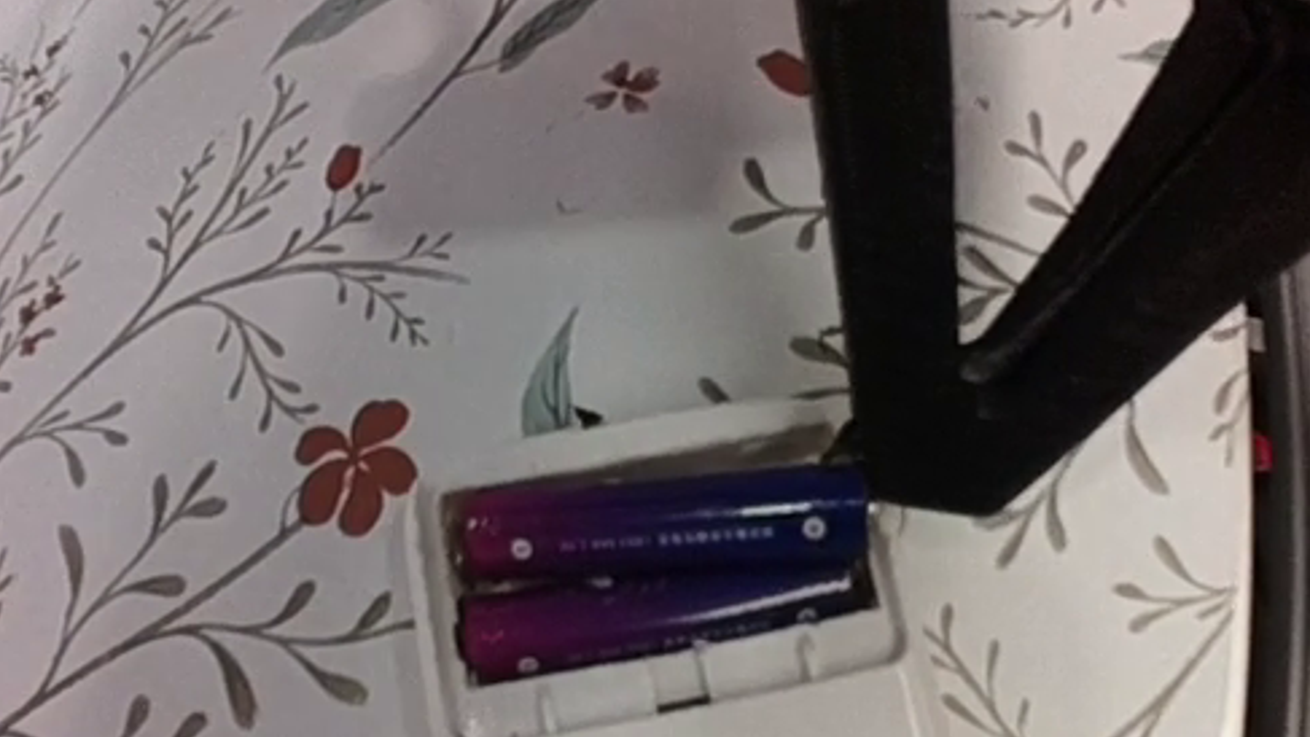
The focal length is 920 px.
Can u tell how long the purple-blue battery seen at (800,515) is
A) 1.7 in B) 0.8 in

A) 1.7 in

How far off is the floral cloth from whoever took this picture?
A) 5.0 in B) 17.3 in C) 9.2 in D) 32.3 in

A) 5.0 in

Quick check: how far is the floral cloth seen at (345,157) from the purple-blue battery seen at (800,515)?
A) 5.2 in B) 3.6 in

B) 3.6 in

